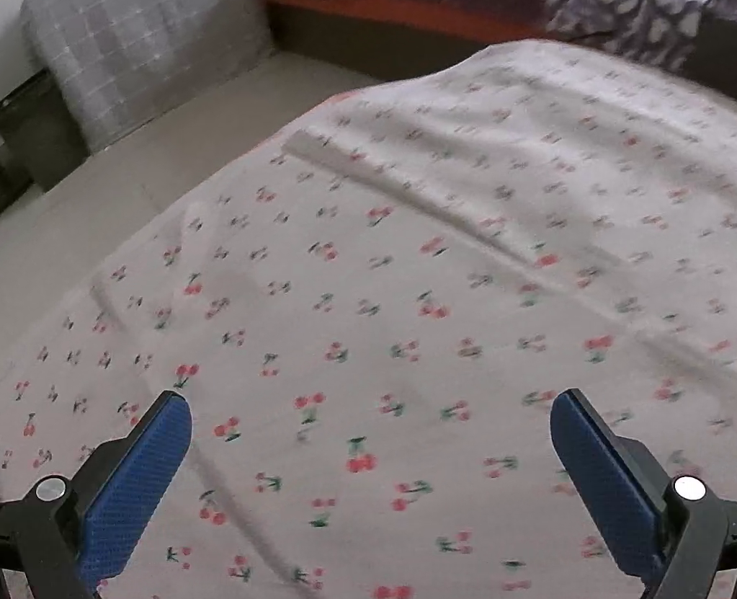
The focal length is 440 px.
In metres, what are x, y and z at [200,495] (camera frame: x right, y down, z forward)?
(-0.080, 0.094, 0.188)

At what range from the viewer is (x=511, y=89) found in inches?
14.05

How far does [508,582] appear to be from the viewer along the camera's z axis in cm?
14.7

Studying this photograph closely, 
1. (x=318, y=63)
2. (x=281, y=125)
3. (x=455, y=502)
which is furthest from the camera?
(x=318, y=63)

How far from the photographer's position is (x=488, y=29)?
0.589 meters

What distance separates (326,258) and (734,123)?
393 mm

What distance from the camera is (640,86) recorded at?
13.33 inches

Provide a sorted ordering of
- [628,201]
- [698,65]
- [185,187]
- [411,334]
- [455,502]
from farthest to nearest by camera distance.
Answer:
[185,187] > [698,65] > [628,201] > [411,334] > [455,502]

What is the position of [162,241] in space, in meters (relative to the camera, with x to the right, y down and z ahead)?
(-0.151, -0.041, 0.300)

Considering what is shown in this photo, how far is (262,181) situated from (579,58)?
36.0 centimetres

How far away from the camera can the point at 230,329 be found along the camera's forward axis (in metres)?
0.246

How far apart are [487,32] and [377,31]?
1.106 ft

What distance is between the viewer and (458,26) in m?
0.631

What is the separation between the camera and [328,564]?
0.535ft

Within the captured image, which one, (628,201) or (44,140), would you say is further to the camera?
(44,140)

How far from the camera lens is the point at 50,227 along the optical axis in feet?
2.805

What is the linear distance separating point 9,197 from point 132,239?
3.757 feet

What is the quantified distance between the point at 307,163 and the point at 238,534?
0.859 ft

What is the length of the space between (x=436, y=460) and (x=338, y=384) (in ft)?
0.201

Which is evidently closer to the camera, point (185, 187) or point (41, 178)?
point (185, 187)

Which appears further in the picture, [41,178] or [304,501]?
[41,178]

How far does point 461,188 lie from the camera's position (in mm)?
285

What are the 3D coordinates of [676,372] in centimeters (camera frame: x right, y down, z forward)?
(15.6, 3.9, 18.4)
